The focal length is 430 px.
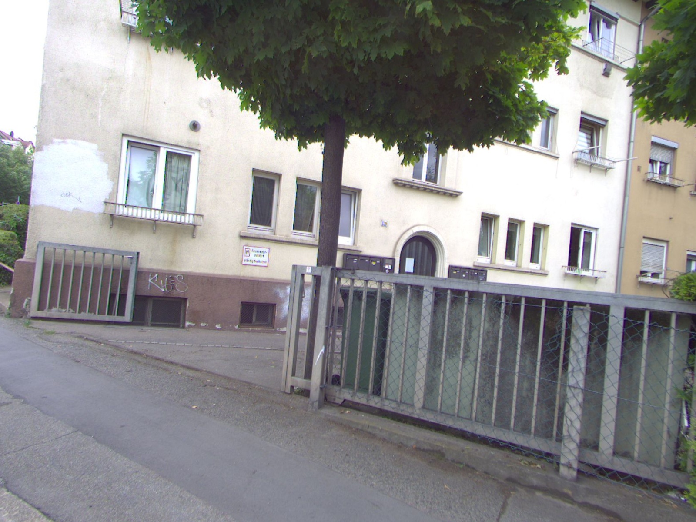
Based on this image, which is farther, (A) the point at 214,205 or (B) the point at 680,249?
(B) the point at 680,249

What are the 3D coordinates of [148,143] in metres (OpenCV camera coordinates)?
(-3.35, -1.90, 7.32)

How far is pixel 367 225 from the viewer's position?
29.5 feet

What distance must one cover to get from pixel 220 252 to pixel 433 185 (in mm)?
4961

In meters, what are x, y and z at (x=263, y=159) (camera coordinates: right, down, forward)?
(-1.57, -1.81, 8.07)

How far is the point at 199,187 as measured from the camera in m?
7.64

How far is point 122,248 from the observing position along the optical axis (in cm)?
715

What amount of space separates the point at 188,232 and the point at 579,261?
11460 mm

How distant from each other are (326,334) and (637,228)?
10.1 meters

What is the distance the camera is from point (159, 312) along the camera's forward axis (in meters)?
7.46

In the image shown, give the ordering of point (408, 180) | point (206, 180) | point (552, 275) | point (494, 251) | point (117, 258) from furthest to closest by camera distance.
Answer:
point (552, 275) → point (494, 251) → point (408, 180) → point (206, 180) → point (117, 258)

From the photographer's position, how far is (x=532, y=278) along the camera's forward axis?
10.9 meters

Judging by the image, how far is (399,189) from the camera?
926 cm

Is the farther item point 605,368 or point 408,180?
point 408,180

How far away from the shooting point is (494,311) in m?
3.31

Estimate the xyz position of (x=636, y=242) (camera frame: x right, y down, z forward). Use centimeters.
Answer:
(850, -52, 1255)

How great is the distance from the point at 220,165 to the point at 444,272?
5265 millimetres

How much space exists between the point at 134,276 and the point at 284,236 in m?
2.65

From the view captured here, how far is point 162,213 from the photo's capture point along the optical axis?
7.56 m

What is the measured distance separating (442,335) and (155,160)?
6.06 meters

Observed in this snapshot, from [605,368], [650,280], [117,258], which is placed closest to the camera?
[605,368]

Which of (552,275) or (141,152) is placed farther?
(552,275)

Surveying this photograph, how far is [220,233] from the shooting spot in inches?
305
